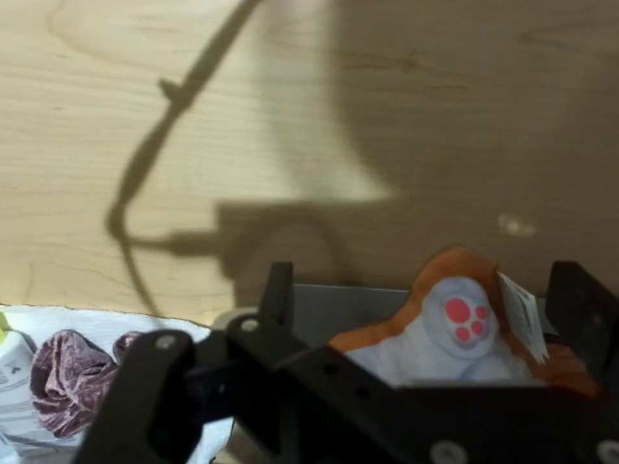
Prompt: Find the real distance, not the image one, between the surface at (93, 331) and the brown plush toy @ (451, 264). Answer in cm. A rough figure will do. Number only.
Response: 22

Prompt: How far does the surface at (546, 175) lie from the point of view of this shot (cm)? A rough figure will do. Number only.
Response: 22

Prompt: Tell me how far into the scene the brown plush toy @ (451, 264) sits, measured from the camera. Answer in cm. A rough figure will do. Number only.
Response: 19

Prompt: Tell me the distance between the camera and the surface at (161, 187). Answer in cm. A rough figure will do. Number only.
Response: 25

